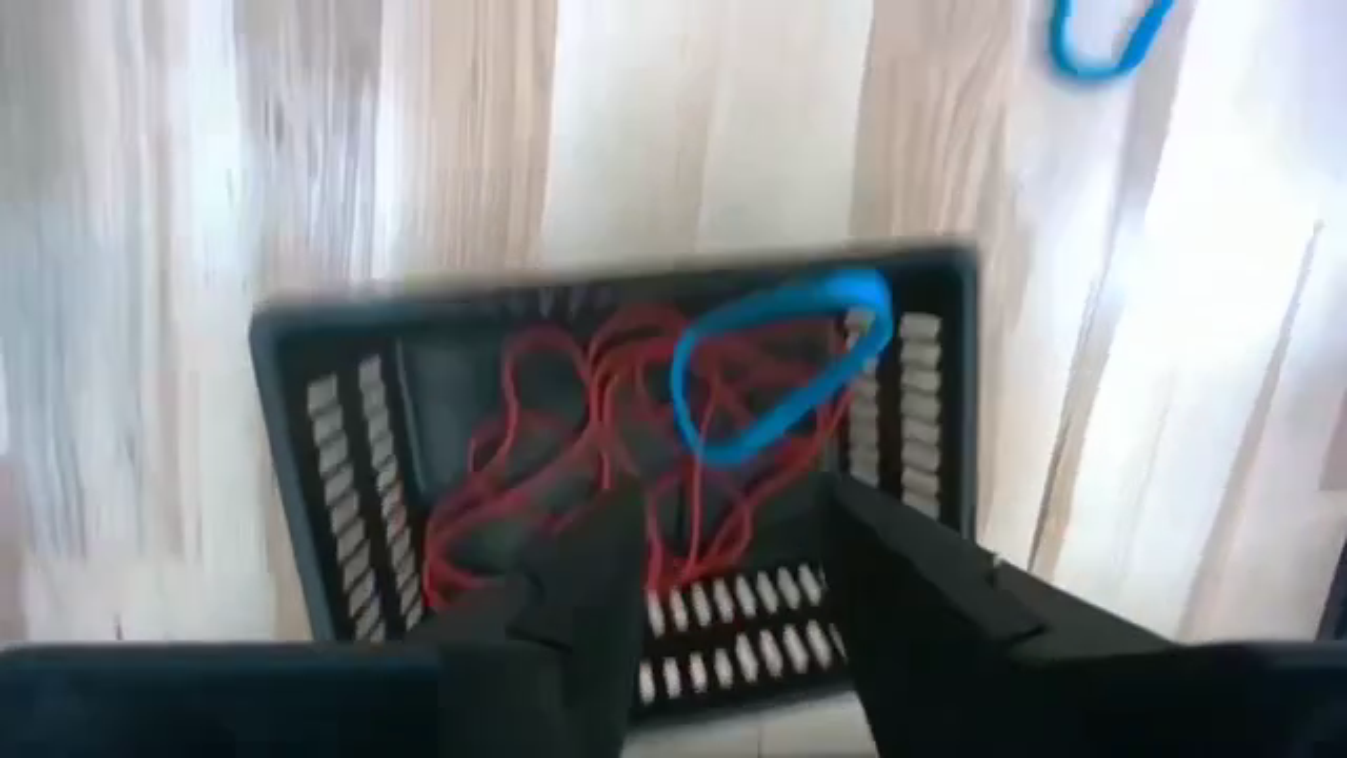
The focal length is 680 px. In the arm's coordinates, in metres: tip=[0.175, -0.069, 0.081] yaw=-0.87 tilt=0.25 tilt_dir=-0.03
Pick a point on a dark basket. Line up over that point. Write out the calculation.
Dark basket: pixel (295, 455)
Spot straight below the gripper: (661, 398)
Offset right in the image ≈ -0.082 m
Offset up in the image ≈ 0.001 m
Image right, in the arm's axes = (cos(yaw), sin(yaw)) = (cos(-0.87), sin(-0.87)) = (0.645, -0.764)
Image up, in the arm's axes = (-sin(yaw), cos(yaw)) = (0.764, 0.645)
Move = offset right * image right + offset up * image up = -0.082 * (0.645, -0.764) + 0.001 * (0.764, 0.645) = (-0.052, 0.063) m
New position = tip + move = (0.175, -0.069) + (-0.052, 0.063) = (0.123, -0.006) m
Distance to move = sqrt((-0.052)^2 + 0.063^2) = 0.082 m
Lined up before the move (within 0.02 m)? 0.082 >= 0.02, so no
